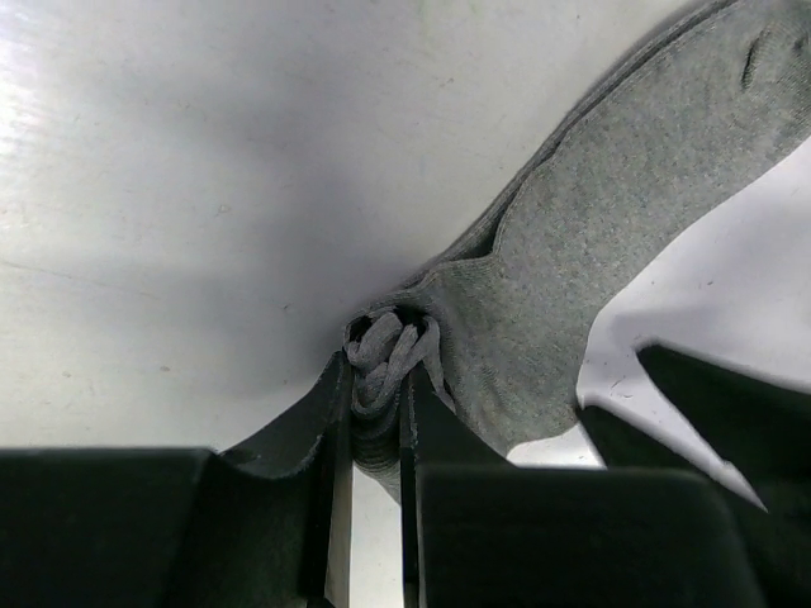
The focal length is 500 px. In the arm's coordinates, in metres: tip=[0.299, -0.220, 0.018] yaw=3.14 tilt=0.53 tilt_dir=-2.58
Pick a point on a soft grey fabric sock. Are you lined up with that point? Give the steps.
Soft grey fabric sock: pixel (707, 104)
Going straight down, the gripper lands at: (367, 341)
Gap right in the image ≈ 0.114 m
Gap up in the image ≈ 0.064 m
Image right, in the arm's axes = (cos(yaw), sin(yaw)) = (cos(3.14), sin(3.14)) = (-1.000, 0.002)
Image up, in the arm's axes = (-sin(yaw), cos(yaw)) = (-0.002, -1.000)
Move = gap right × image right + gap up × image up = 0.114 × (-1.000, 0.002) + 0.064 × (-0.002, -1.000) = (-0.114, -0.064) m
Goal = tip + move = (0.299, -0.220) + (-0.114, -0.064) = (0.185, -0.284) m
Distance to move = √((-0.114)² + (-0.064)²) = 0.131 m
Lined up (within 0.02 m)? 0.131 ≥ 0.02, so no
